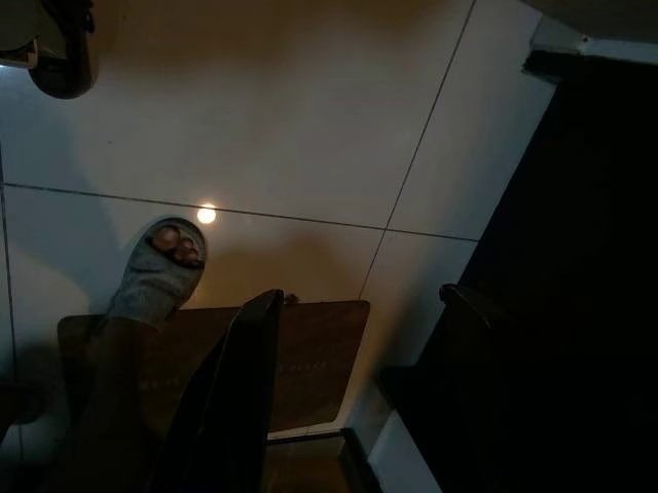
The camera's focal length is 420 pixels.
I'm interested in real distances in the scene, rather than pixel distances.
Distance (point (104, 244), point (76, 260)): 1.8 in.
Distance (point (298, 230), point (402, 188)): 7.9 in.
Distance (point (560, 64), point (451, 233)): 13.4 in.
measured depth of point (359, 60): 23.4 in.
